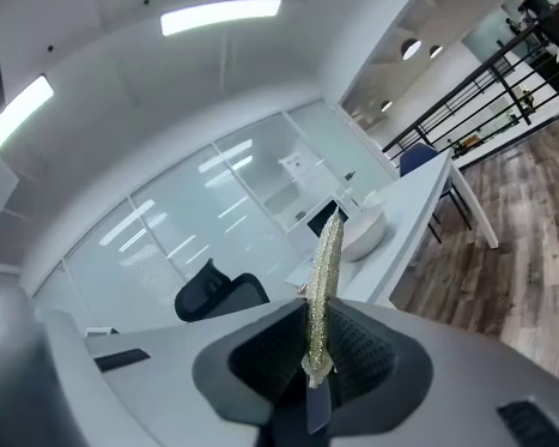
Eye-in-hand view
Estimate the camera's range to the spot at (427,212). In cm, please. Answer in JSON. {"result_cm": 52.0}
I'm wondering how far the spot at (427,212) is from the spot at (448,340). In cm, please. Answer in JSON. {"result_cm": 67.6}
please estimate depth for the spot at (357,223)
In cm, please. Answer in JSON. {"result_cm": 82.0}
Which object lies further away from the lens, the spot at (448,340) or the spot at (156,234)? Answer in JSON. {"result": "spot at (156,234)"}
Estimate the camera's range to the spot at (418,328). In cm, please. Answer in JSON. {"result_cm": 5.7}
